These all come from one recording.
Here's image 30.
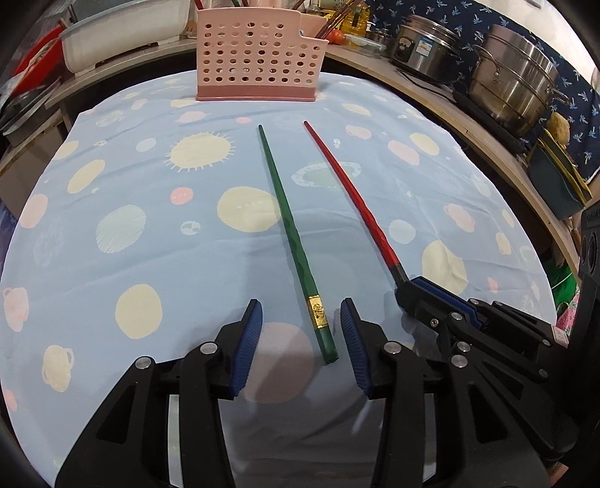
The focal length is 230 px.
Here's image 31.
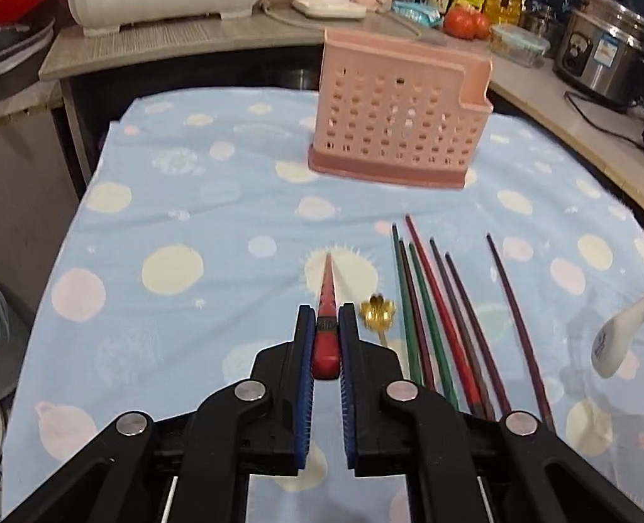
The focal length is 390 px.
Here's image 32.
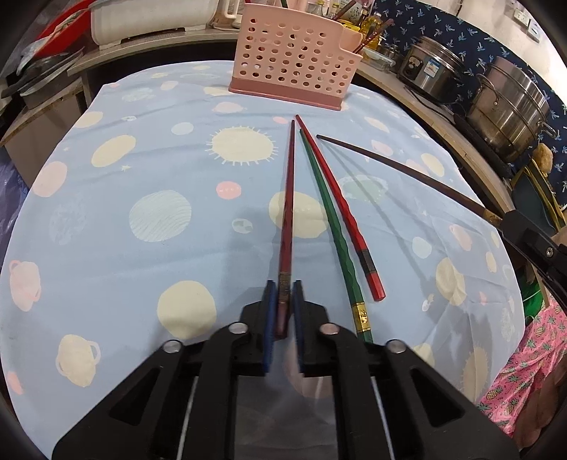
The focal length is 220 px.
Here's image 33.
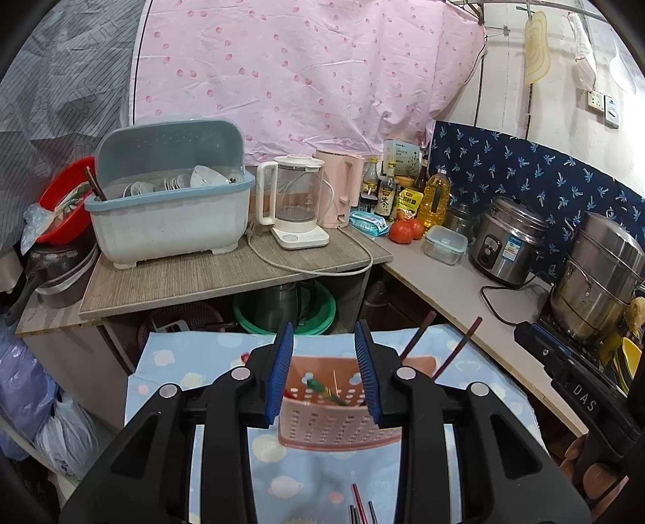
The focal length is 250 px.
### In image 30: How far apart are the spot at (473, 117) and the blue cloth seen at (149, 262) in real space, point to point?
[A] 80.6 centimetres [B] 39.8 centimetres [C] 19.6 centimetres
A

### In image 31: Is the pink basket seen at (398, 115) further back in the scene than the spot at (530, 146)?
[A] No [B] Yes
A

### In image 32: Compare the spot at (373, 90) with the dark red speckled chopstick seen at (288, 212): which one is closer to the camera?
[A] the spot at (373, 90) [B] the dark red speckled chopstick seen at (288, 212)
B

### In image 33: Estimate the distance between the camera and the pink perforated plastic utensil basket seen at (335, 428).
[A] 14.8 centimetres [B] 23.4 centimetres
B

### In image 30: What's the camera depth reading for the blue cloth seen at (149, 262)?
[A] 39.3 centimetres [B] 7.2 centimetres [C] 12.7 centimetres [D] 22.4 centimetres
C

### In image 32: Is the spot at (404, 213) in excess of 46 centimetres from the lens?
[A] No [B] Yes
A

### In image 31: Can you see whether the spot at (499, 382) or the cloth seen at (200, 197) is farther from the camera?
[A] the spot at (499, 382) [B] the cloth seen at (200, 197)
B

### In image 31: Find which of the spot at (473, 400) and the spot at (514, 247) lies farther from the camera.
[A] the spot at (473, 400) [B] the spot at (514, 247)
B

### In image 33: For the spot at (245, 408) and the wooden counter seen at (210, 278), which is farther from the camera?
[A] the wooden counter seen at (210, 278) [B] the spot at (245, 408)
A

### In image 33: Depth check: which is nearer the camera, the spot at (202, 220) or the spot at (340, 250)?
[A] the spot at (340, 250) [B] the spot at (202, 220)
B

